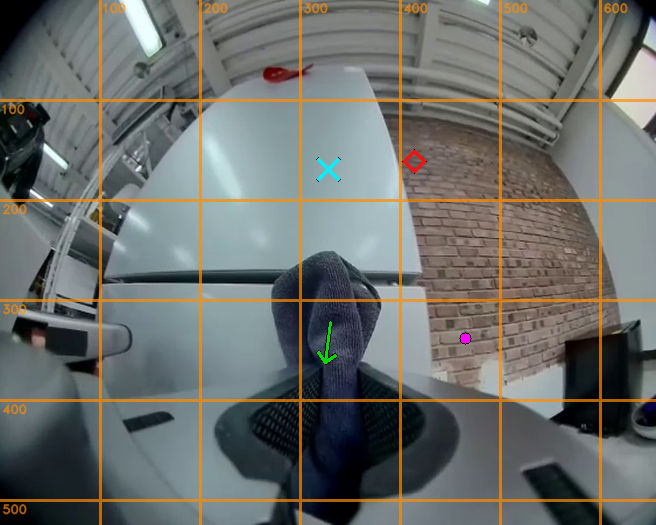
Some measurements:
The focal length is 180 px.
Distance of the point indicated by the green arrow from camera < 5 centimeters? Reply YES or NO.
NO

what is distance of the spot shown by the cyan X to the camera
Roughly 20.7 centimeters from the viewpoint.

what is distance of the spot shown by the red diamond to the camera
Depth: 105.3 centimeters.

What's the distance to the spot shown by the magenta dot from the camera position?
It's 59.4 centimeters away.

